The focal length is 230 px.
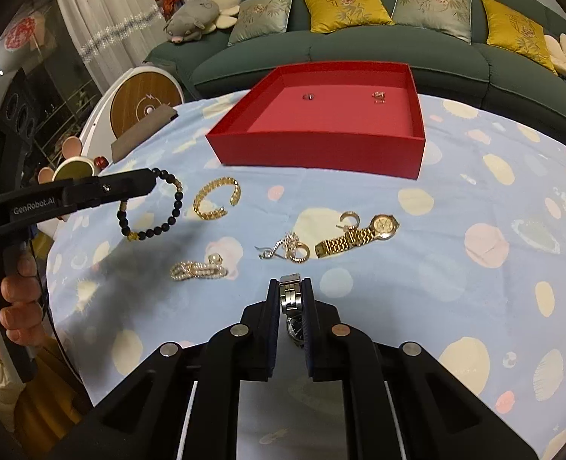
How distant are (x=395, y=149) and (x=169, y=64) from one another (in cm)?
139.2

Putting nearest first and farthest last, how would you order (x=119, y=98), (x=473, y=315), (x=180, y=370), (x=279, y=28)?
(x=180, y=370) < (x=473, y=315) < (x=119, y=98) < (x=279, y=28)

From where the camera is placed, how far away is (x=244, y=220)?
226 millimetres

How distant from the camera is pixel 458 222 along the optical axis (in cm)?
15.9

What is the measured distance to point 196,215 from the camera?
25.1 cm

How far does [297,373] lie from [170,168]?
333 mm

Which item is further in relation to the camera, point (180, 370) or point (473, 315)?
point (473, 315)

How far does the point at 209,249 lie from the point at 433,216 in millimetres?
209

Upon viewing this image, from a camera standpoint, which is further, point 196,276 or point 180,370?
point 196,276

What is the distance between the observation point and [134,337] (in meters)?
0.18

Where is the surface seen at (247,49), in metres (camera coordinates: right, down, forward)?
(-0.182, -0.877, 0.870)

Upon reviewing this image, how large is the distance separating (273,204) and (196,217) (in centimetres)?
9.2

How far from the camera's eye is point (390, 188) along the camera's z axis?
19.9 centimetres

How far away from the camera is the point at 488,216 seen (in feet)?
0.49

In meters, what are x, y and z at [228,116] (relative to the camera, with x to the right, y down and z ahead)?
(-0.074, -0.152, 0.280)

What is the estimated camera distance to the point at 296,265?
183mm

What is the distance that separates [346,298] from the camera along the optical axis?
156 mm
